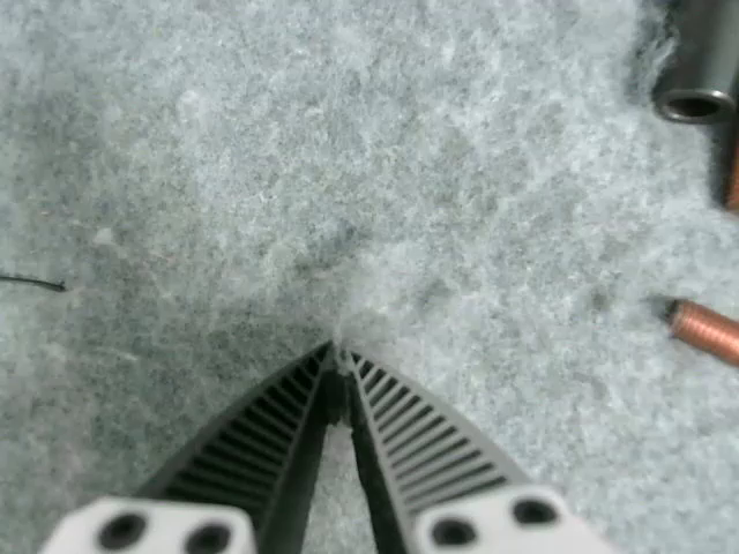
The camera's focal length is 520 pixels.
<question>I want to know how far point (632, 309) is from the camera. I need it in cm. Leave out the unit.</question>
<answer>12.8</answer>
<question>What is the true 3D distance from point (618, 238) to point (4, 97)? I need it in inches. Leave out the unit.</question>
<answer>7.0</answer>
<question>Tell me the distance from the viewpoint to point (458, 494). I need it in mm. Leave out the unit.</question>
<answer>81</answer>
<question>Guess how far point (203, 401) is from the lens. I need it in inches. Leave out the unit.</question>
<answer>5.5</answer>
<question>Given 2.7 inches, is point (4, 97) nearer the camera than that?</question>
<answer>No.</answer>
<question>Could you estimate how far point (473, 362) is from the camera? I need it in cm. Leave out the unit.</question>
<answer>13.2</answer>
